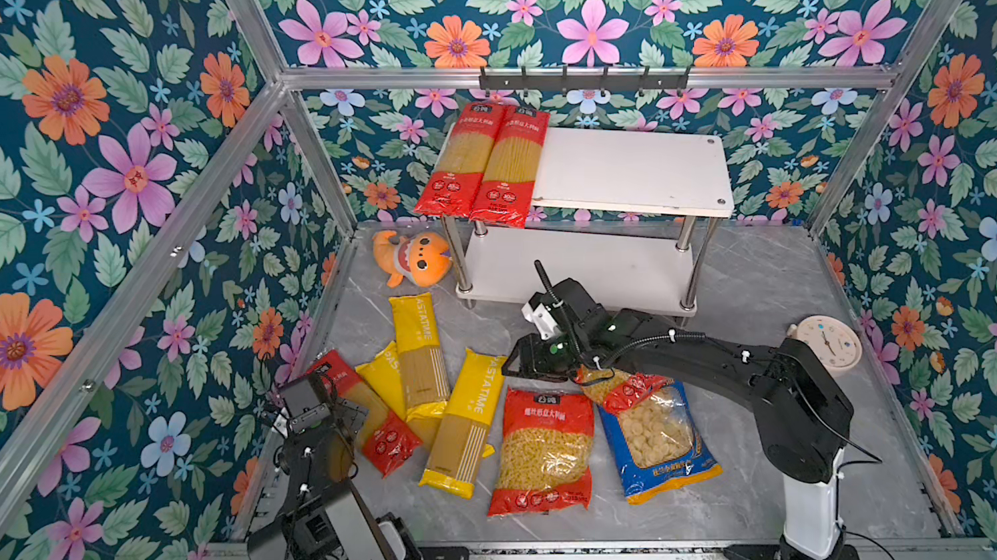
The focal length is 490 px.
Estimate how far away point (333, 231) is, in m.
1.234
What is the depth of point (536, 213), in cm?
124.7
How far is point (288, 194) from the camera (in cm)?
103.2
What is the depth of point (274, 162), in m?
0.981
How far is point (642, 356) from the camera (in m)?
0.622
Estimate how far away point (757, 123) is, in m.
1.047
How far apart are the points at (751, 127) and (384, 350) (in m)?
0.907
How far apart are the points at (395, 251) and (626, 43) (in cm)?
64.7
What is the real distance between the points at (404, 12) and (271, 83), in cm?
30.3
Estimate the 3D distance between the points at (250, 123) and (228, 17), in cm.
18.0
